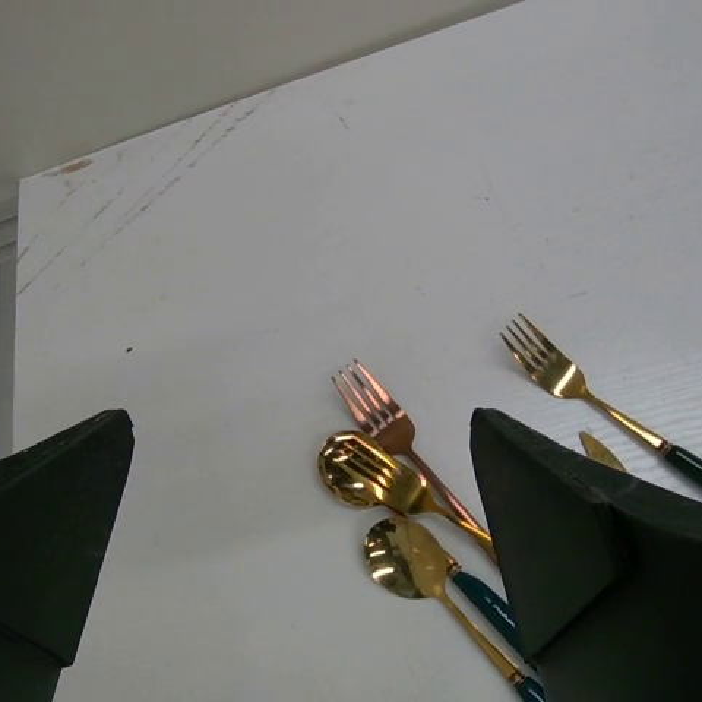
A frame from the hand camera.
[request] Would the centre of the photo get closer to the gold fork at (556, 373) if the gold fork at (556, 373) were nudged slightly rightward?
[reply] no
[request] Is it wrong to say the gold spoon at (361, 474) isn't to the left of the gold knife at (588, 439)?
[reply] yes
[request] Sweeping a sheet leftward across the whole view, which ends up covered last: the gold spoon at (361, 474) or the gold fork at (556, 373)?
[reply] the gold spoon
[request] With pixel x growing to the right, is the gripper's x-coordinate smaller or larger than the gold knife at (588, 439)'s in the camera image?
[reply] smaller
